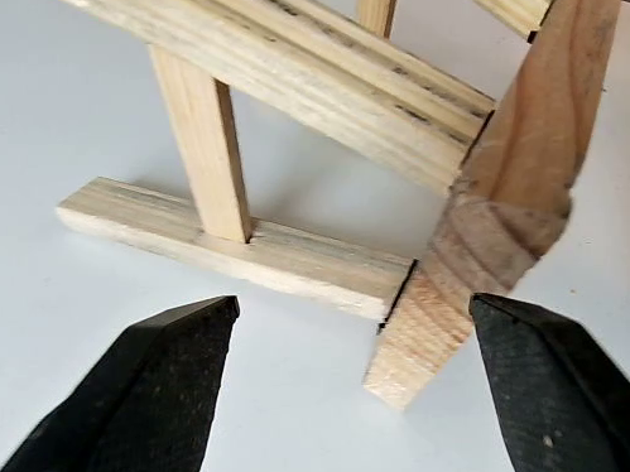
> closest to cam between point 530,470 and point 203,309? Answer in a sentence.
Of point 530,470 and point 203,309, nearest the camera position is point 530,470.
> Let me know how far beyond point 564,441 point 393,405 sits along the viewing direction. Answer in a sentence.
The extra depth of point 393,405 over point 564,441 is 12.3 cm.
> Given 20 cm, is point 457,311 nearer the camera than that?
yes
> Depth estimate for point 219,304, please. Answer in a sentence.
Point 219,304 sits 9.5 cm from the camera.
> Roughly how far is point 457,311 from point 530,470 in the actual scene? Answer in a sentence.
A string stretched from point 457,311 to point 530,470 would measure 5.7 cm.
